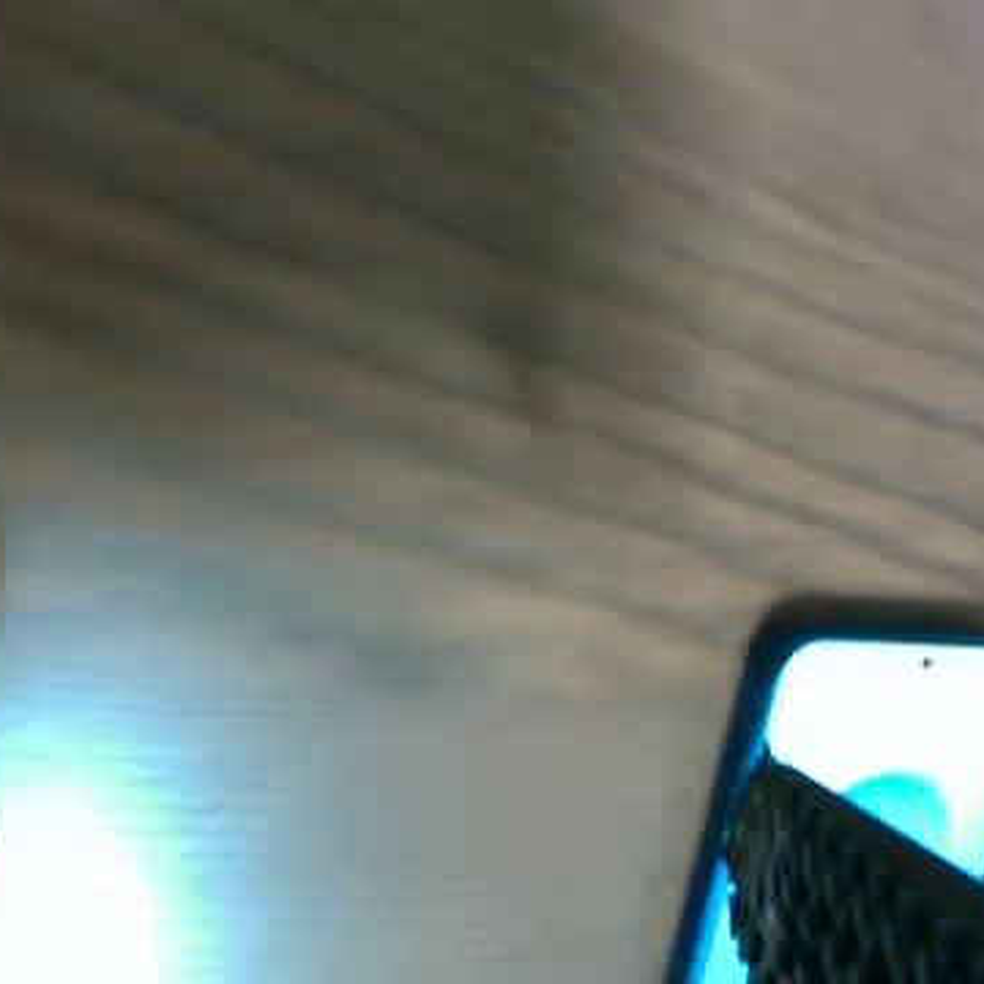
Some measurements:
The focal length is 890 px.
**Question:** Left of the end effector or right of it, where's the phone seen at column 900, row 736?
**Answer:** right

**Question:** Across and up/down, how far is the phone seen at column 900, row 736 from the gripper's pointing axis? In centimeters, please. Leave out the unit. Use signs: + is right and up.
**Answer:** [10.3, -4.3]

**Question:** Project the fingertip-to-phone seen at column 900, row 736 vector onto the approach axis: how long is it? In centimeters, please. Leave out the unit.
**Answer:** 6.0

